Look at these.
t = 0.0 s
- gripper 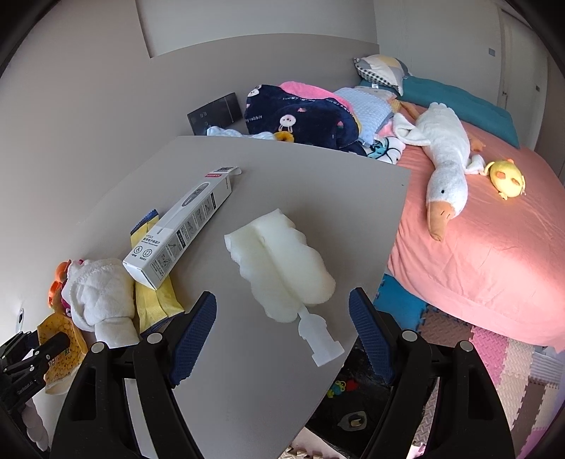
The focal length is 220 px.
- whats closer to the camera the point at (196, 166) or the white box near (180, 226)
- the white box near (180, 226)
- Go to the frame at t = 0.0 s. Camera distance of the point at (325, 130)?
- approx. 0.419 meters
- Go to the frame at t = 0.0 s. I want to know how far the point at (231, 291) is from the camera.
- approx. 0.161 meters
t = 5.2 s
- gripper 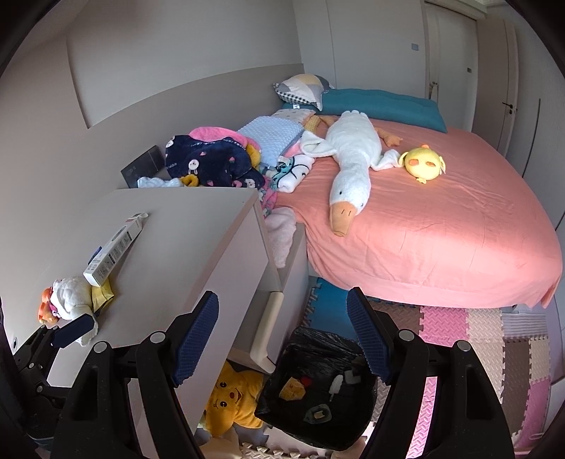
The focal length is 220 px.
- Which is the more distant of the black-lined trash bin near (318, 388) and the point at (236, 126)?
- the point at (236, 126)
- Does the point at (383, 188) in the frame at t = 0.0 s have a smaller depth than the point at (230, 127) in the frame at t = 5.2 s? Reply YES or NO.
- YES
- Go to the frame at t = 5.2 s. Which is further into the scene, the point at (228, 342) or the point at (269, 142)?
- the point at (269, 142)
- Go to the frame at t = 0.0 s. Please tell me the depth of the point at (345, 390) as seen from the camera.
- approx. 0.614 meters
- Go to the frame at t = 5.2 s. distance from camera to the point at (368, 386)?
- approx. 0.576 meters
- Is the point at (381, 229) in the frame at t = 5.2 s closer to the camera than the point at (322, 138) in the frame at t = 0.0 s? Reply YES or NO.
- NO
